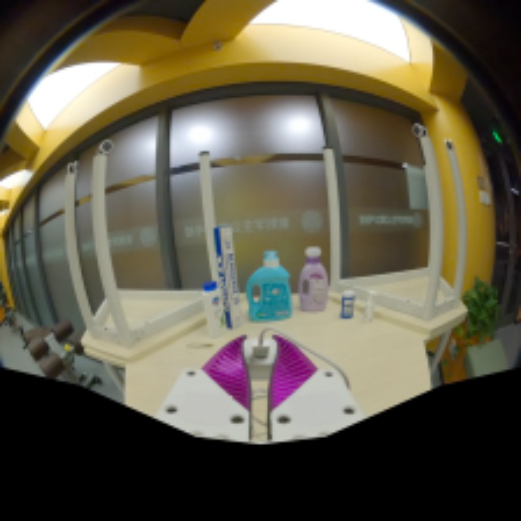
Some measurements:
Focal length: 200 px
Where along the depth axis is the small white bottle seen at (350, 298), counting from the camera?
about 28.6 inches
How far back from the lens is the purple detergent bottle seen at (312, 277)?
about 32.0 inches
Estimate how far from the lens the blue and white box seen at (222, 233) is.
about 26.9 inches
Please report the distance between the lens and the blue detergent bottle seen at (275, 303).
about 31.1 inches
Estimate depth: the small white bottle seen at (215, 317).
about 27.3 inches
